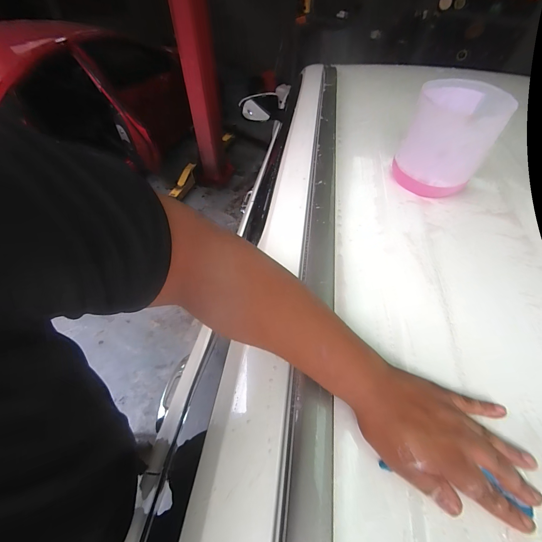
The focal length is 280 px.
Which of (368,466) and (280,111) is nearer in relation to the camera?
(368,466)

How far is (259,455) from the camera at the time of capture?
31.2 centimetres

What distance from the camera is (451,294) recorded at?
1.376ft

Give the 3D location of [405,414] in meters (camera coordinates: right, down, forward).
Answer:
(0.131, 0.140, 0.274)

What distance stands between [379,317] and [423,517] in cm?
21.7

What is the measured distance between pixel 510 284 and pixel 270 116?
5.487 feet

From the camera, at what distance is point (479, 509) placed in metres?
0.270

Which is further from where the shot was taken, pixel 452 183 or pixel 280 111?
pixel 280 111

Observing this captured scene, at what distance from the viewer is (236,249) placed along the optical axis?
0.267 meters

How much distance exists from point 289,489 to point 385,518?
95 mm

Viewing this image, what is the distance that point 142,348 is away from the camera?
6.558ft

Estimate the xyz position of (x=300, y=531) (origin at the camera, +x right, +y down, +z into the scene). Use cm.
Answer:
(2.7, 23.5, 25.4)

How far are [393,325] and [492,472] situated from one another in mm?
176

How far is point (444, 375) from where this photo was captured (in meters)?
0.348

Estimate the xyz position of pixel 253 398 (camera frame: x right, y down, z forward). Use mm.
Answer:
(-22, 159, 351)

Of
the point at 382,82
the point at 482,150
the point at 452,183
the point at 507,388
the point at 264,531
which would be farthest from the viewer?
the point at 382,82

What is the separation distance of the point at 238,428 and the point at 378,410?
165 millimetres

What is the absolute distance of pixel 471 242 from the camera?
48.7 cm

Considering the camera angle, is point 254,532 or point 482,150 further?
point 482,150

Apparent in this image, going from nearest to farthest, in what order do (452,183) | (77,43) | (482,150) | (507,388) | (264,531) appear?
(264,531)
(507,388)
(482,150)
(452,183)
(77,43)

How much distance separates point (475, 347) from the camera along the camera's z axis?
0.369 meters

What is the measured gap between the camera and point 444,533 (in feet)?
0.848

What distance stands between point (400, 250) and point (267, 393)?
1.031 ft
